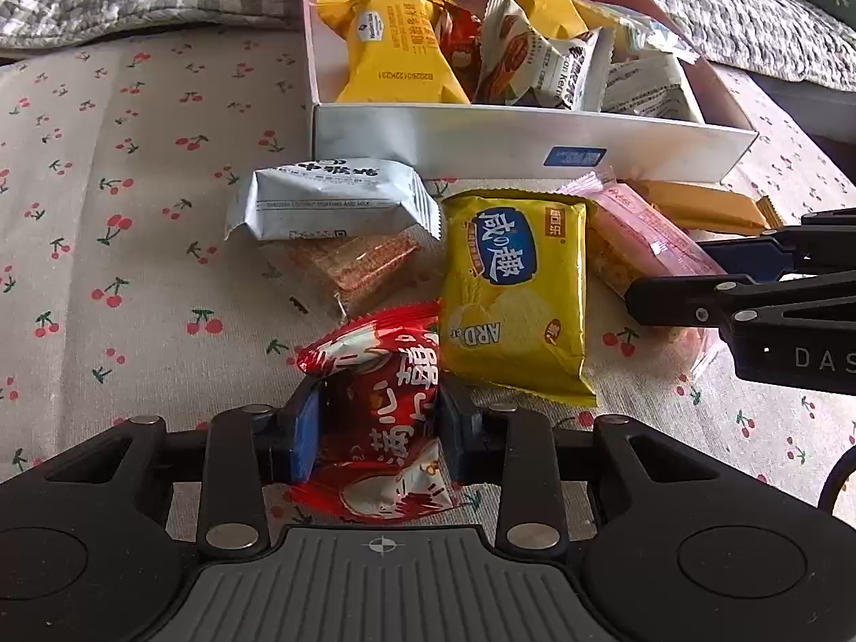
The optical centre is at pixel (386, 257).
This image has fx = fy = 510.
> In the camera's frame, with x right, y down, z forward, what is the (x, y, z) position of the yellow pack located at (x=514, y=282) in centimeters?
(4.5, 0.7, 17.4)
